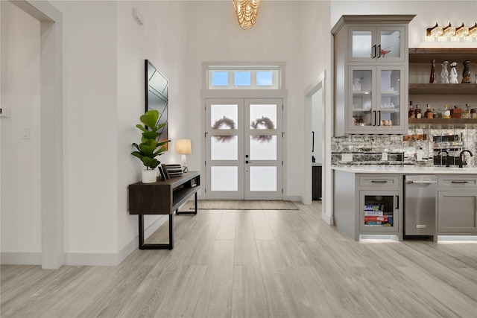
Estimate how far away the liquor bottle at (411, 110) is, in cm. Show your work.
Endpoints: (411, 100), (411, 118)
True size ≈ 26.6 cm
Apparent size = 118 − 100 = 18 px
Focal length ≈ 270 px
Depth = focal length × true size / apparent size = 270 × 26.6 / 18 = 399.0 cm
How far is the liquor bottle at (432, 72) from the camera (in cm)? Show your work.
Endpoints: (433, 59), (432, 83)
True size ≈ 36.3 cm
Apparent size = √((433 − 432)² + (83 − 59)²) = 24 px
Depth = focal length × true size / apparent size = 270 × 36.3 / 24 = 408.4 cm
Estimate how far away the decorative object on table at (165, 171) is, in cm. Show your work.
Endpoints: (161, 164), (166, 180)
True size ≈ 21.3 cm
Apparent size = √((166 − 161)² + (180 − 164)²) = 17 px
Depth = focal length × true size / apparent size = 270 × 21.3 / 17 = 338.3 cm
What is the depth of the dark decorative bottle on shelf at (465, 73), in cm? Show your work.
Endpoints: (466, 60), (465, 83)
True size ≈ 34.5 cm
Apparent size = √((466 − 465)² + (83 − 60)²) = 23 px
Depth = focal length × true size / apparent size = 270 × 34.5 / 23 = 405.0 cm
